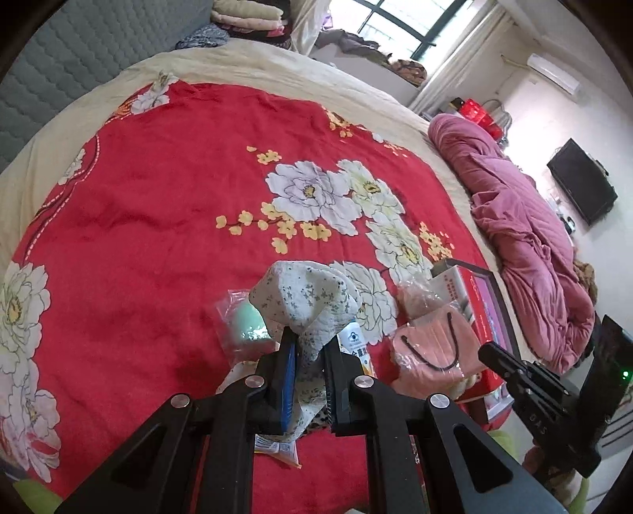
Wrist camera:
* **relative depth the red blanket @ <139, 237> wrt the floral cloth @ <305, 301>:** 0.103 m
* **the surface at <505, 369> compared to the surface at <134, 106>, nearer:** The surface at <505, 369>
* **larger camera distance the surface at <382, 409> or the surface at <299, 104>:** The surface at <299, 104>
